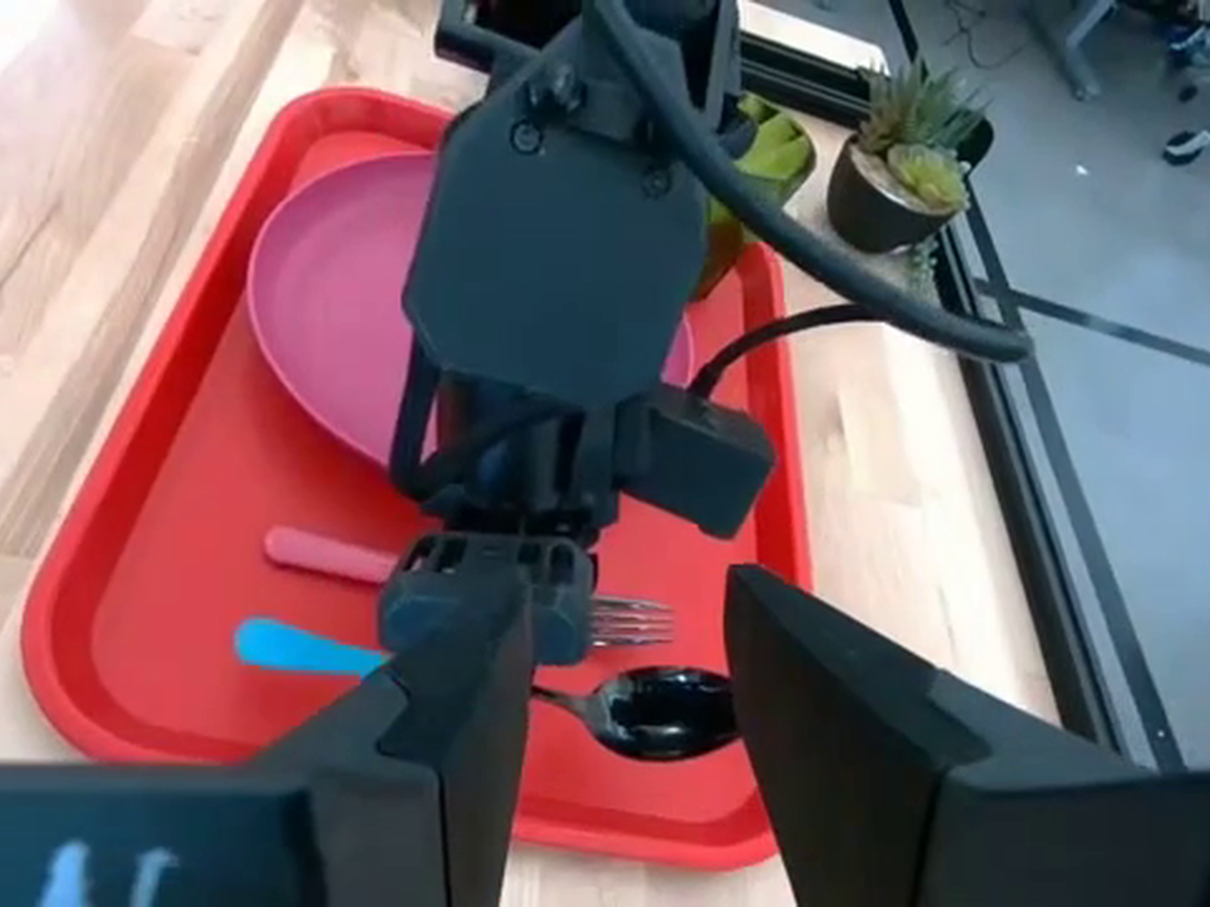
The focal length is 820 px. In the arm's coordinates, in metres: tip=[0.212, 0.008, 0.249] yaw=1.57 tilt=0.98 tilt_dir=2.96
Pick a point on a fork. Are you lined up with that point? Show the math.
Fork: at (633, 621)
Going straight down, the gripper lands at: (395, 864)
Gap right in the image ≈ 0.104 m
Gap up in the image ≈ 0.111 m
Image right, in the arm's axes = (cos(yaw), sin(yaw)) = (cos(1.57), sin(1.57)) = (0.001, 1.000)
Image up, in the arm's axes = (-sin(yaw), cos(yaw)) = (-1.000, 0.001)
Move = gap right × image right + gap up × image up = 0.104 × (0.001, 1.000) + 0.111 × (-1.000, 0.001) = (-0.111, 0.104) m
Goal = tip + move = (0.212, 0.008) + (-0.111, 0.104) = (0.101, 0.112) m
Distance to move = √((-0.111)² + 0.104²) = 0.152 m
Lined up (within 0.02 m)? 0.152 ≥ 0.02, so no
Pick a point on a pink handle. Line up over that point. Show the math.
Pink handle: at (298, 550)
Going straight down, the gripper lands at: (395, 864)
Gap right in the image ≈ -0.059 m
Gap up in the image ≈ 0.127 m
Image right, in the arm's axes = (cos(yaw), sin(yaw)) = (cos(1.57), sin(1.57)) = (0.001, 1.000)
Image up, in the arm's axes = (-sin(yaw), cos(yaw)) = (-1.000, 0.001)
Move = gap right × image right + gap up × image up = -0.059 × (0.001, 1.000) + 0.127 × (-1.000, 0.001) = (-0.127, -0.059) m
Goal = tip + move = (0.212, 0.008) + (-0.127, -0.059) = (0.085, -0.051) m
Distance to move = √((-0.127)² + (-0.059)²) = 0.140 m
Lined up already (within 0.02 m)? 0.140 ≥ 0.02, so no
